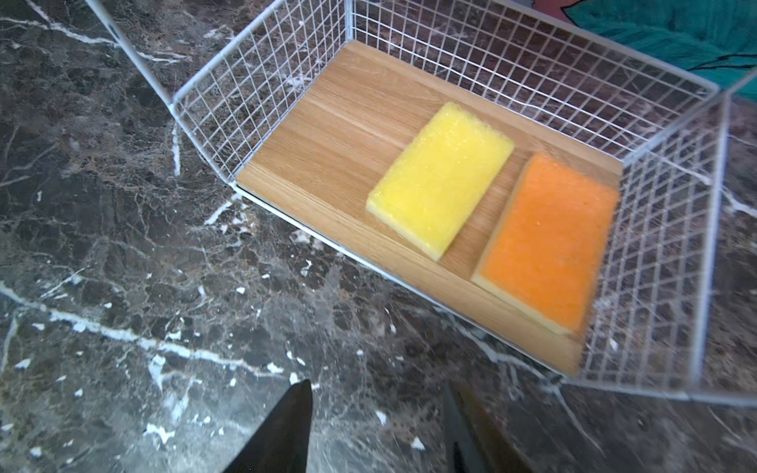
Question: which direction does the orange sponge near (540, 261) need to be dragged to reach the marble near (164, 355), right or left?
Answer: left

Question: The marble near (164, 355) is where the bottom board near (314, 171) has to end up. Which way does it move, left or right?
Answer: left

Question: which way do i move the gripper sideways to line up with the low yellow sponge near (427, 194)?
Answer: right

Question: Which way does the orange sponge near (540, 261) have to go in the picture to reach the bottom board near (314, 171)? Up or down?
Answer: up

Question: If someone slid the bottom board near (314, 171) over to the marble near (164, 355), would it travel up or down in the frame?
Answer: down

